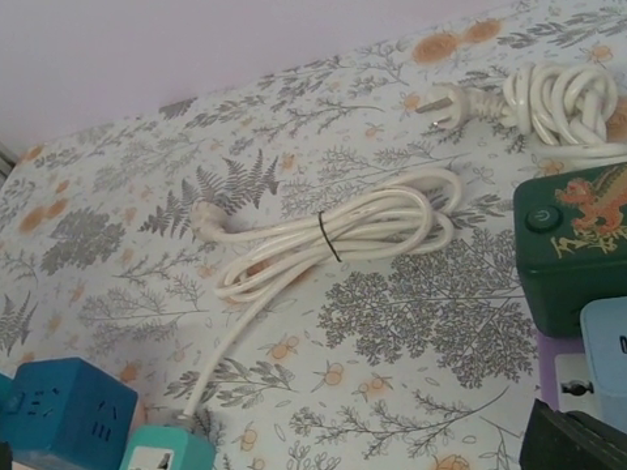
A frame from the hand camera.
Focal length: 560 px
### Is the gripper's fingertip position past the green cube seen at (592, 238) after moving 7 cm forward?
No.

### For a robot that picked up the green cube seen at (592, 238), which way would it carry it to reach the blue plastic cube socket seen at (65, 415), left or right in the frame?
Left.

### If the green cube seen at (592, 238) were pushed to the blue plastic cube socket, would it move closer to the viewer or farther from the viewer?
Farther.

### Relative to the green cube seen at (592, 238), is the blue plastic cube socket up or down in the image?
Down.

